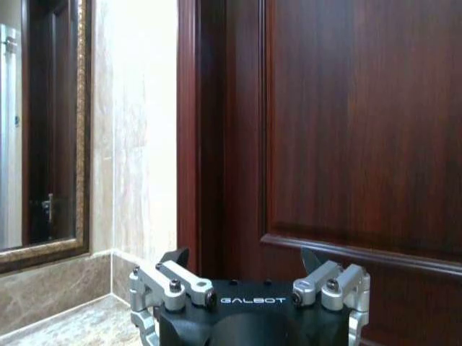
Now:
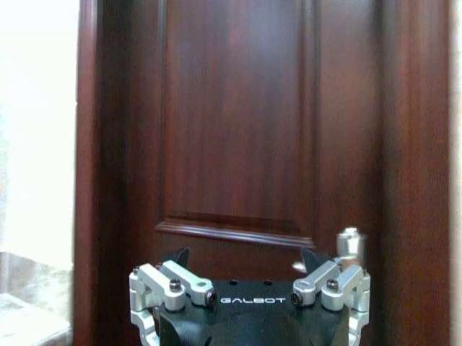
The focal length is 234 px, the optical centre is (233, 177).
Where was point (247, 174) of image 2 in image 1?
[386, 183]
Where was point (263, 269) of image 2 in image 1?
[413, 302]
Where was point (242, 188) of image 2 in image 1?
[379, 199]
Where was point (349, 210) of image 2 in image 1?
out of view
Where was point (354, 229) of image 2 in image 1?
out of view
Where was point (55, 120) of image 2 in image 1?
[151, 128]
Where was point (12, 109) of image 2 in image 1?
[111, 121]
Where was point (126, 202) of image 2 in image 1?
[224, 211]
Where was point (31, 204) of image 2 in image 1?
[130, 211]
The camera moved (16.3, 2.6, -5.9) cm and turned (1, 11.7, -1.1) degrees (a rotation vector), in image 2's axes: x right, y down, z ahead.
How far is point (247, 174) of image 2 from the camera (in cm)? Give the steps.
Same point in image 1: (386, 183)
Lens distortion: small
Without the rotation = (386, 183) rotated by (-1, -11.7, 1.1) degrees = (325, 189)
Shift in x = 325 − 247 = 78 px
Pixels from centre = 325 − 233 = 92 px
Depth = (focal length × move right − pixels from centre × move ahead) ÷ shift = (234 × 16.3 − 92 × (-5.9)) ÷ 78 = (3814.2 − (-542.8)) ÷ 78 = 4357 ÷ 78 = 55.9 cm
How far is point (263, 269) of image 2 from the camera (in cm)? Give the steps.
Same point in image 1: (413, 302)
Lens distortion: small, but non-square pixels can throw off triangulation
Depth ≈ 52.7 cm
